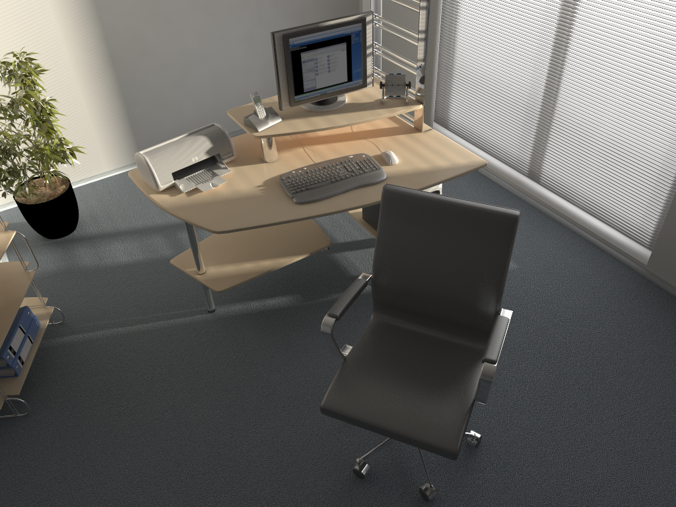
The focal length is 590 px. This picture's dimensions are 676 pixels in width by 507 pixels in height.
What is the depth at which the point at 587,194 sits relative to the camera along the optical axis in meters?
3.45

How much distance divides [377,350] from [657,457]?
1.26 meters

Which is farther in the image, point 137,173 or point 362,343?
point 137,173

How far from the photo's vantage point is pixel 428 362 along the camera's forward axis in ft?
7.07

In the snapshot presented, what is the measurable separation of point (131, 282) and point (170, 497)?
138 centimetres

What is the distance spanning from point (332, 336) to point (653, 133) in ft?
6.78

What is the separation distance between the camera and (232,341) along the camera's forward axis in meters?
2.96

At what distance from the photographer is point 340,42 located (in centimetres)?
277

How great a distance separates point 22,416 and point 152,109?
7.56ft

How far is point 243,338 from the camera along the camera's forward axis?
9.76 ft

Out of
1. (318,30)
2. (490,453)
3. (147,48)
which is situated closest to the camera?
(490,453)

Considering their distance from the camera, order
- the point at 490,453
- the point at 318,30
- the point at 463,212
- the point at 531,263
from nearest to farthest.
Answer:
the point at 463,212 → the point at 490,453 → the point at 318,30 → the point at 531,263

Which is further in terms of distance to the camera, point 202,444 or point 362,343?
point 202,444

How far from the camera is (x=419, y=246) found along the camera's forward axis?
2110mm

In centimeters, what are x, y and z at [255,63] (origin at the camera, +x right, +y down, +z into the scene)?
(-62, -142, 439)

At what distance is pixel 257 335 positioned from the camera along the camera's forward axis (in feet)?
9.81

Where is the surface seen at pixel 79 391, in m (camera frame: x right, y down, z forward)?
(-1.22, 0.65, 2.77)

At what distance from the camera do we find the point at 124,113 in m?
4.06

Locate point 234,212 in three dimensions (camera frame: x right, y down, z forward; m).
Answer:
(-0.45, -0.18, 2.56)

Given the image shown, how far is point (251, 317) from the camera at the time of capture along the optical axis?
3088 millimetres

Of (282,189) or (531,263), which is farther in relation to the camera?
(531,263)

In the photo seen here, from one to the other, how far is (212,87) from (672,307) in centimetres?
330

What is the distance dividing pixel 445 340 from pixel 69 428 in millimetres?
1706
